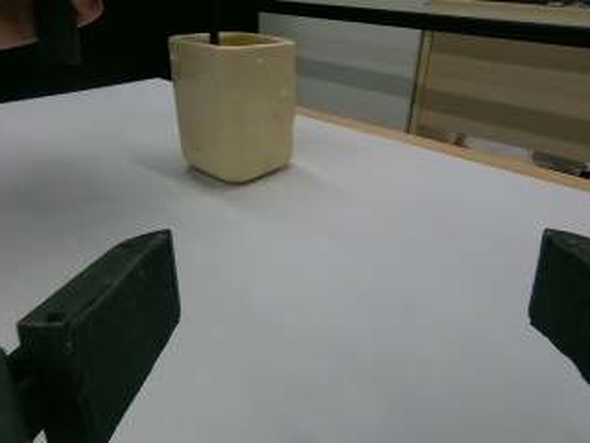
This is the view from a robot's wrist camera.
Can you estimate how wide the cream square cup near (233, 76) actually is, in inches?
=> 4 inches
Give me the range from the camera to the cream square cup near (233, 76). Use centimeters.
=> 29 centimeters
